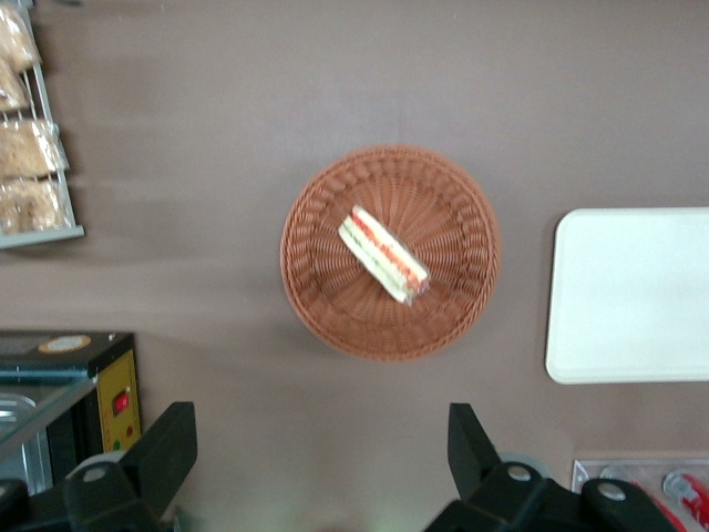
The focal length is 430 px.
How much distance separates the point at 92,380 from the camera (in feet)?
1.75

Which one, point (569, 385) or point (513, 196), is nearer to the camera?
point (513, 196)

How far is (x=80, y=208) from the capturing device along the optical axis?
24.04 inches

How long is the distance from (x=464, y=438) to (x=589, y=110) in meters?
0.62

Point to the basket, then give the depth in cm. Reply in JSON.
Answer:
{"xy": [321, 317], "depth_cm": 60.8}

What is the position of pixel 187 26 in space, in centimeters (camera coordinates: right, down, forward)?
(-22.6, -32.7, 56.8)

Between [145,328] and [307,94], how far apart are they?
0.42 meters

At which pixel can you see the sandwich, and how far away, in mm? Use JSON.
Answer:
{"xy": [384, 254], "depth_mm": 532}

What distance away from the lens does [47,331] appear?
632 mm

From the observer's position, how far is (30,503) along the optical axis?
0.10 m

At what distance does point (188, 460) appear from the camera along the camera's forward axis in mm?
141

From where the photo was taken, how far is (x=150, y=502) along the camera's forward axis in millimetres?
116

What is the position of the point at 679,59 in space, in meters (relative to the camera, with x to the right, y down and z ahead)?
(0.440, -0.290, 0.585)

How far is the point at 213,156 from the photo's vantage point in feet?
1.97

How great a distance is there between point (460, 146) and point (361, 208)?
0.16m

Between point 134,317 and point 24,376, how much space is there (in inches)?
5.96

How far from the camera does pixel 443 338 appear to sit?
0.60 m

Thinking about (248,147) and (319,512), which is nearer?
(248,147)

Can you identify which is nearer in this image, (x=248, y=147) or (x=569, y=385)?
(x=248, y=147)
